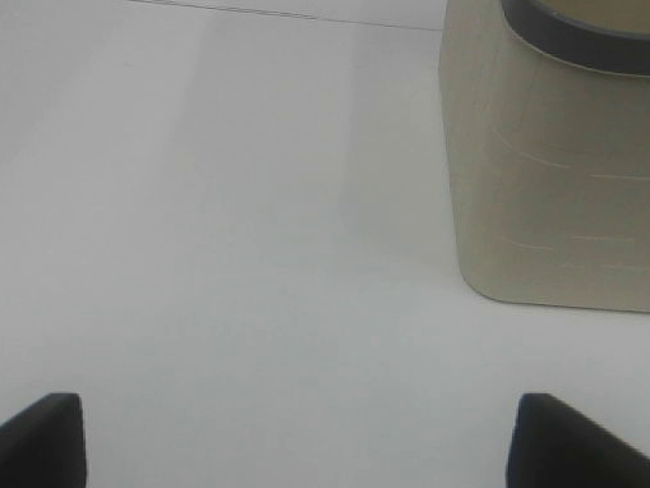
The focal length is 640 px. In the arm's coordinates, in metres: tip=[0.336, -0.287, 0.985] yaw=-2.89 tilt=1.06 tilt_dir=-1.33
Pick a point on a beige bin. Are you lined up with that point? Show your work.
Beige bin: pixel (566, 180)
Going straight down, the gripper lands: below the image
Gap right in the image ≈ 0.152 m
Gap up in the image ≈ 0.207 m
Image right, in the arm's axes = (cos(yaw), sin(yaw)) = (cos(-2.89), sin(-2.89)) = (-0.969, -0.249)
Image up, in the arm's axes = (-sin(yaw), cos(yaw)) = (0.249, -0.969)
Move = gap right × image right + gap up × image up = 0.152 × (-0.969, -0.249) + 0.207 × (0.249, -0.969) = (-0.096, -0.238) m
Target = tip + move = (0.336, -0.287) + (-0.096, -0.238) = (0.240, -0.525) m
Distance to move = √((-0.096)² + (-0.238)²) = 0.257 m
Lined up (within 0.02 m)? 0.257 ≥ 0.02, so no
